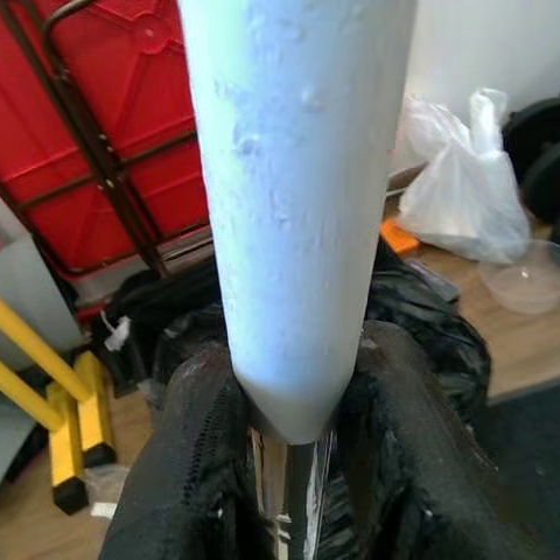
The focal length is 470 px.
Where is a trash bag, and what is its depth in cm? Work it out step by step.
Location: (461, 207)
Edge pixels: (451, 113), (468, 258)
Apparent size = sqrt((468 - 451)^2 + (258 - 113)^2) = 146 px
Actual size ≈ 30.4 cm
Depth = focal length * actual size / apparent size = 470 * 30.4 / 146 = 97.9 cm
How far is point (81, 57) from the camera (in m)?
0.82
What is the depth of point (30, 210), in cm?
97.7
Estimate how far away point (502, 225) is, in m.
0.94
